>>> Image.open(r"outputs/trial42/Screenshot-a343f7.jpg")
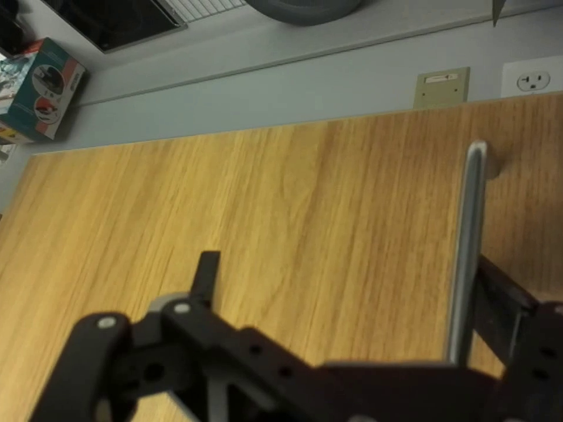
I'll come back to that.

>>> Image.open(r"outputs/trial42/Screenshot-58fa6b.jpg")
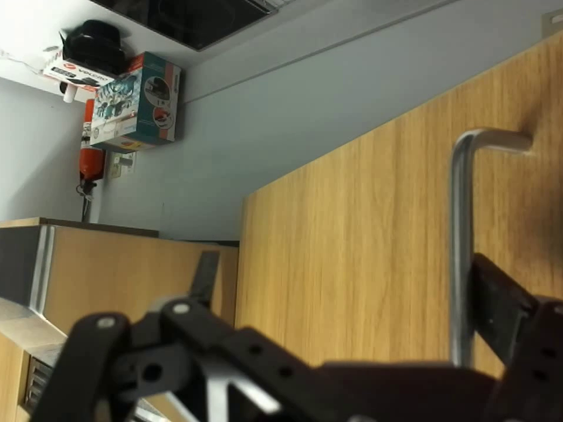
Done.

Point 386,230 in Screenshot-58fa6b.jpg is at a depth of 0.41 m.
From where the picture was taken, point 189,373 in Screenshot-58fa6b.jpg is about 0.11 m away.
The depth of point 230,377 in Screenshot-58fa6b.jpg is 0.09 m.
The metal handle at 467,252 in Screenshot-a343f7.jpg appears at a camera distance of 0.15 m.
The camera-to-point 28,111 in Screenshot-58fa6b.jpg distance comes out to 1.55 m.
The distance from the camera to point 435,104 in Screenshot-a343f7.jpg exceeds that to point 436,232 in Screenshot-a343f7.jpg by 0.44 m.
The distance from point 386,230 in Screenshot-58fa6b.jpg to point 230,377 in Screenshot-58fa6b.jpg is 0.34 m.
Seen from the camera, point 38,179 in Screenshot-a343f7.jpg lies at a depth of 0.39 m.
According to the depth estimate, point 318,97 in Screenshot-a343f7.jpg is 0.76 m from the camera.
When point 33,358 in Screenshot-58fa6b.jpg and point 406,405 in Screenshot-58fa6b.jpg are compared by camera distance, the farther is point 33,358 in Screenshot-58fa6b.jpg.
